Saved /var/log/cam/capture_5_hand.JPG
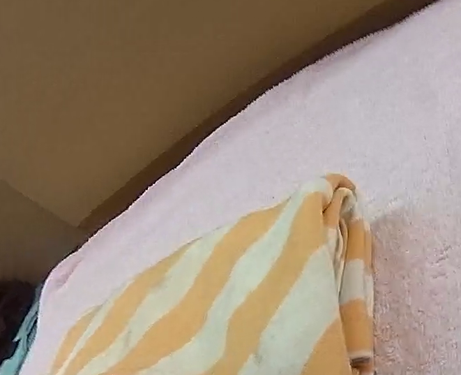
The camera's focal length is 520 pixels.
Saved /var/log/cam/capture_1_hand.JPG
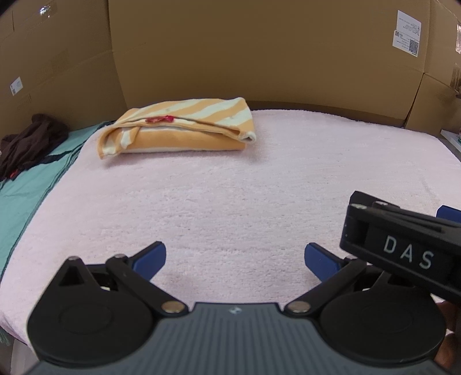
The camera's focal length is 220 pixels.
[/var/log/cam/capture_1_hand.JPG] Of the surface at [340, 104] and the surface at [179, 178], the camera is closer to the surface at [179, 178].
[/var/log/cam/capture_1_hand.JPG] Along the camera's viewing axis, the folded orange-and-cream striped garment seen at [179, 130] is 10.8 inches out.
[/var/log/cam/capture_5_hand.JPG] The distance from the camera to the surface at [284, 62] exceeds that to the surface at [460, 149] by 7.5 inches.
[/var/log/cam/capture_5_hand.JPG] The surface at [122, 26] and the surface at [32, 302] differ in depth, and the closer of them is the surface at [122, 26].
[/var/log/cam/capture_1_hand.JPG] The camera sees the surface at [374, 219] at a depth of 2.7 inches.
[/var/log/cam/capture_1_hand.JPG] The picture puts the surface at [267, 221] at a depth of 7.9 inches.
